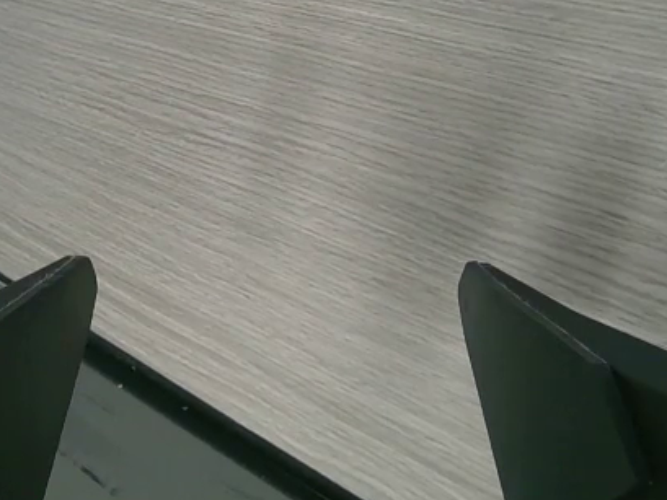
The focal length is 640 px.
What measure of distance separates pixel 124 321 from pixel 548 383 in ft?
0.91

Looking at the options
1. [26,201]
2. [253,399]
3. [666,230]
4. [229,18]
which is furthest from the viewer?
[26,201]

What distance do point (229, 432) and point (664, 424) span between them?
27.1 cm

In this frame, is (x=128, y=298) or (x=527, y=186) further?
(x=128, y=298)

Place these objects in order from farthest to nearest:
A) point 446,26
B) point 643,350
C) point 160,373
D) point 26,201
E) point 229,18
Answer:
1. point 26,201
2. point 160,373
3. point 229,18
4. point 446,26
5. point 643,350

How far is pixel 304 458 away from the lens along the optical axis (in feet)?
0.98

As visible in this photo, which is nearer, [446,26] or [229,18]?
[446,26]

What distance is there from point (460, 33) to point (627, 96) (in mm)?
63

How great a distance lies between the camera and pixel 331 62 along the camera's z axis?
265 millimetres

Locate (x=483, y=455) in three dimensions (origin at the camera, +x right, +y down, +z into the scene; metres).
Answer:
(0.058, 0.080, 0.261)

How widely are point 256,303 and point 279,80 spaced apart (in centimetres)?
10.3

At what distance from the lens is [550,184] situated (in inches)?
9.21

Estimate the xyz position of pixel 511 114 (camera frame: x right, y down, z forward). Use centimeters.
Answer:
(6.5, -5.0, 23.6)

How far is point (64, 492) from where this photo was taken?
0.38 metres

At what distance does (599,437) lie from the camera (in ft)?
0.29

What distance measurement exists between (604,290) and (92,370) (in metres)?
0.27

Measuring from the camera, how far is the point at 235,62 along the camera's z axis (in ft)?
0.94

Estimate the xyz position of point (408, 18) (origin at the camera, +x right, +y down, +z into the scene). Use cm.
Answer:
(2.9, -9.1, 24.7)

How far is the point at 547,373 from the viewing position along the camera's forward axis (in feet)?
0.34

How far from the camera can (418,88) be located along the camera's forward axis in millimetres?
250

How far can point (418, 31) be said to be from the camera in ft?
0.81

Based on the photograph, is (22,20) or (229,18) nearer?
(229,18)

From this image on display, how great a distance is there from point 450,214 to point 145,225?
0.524ft
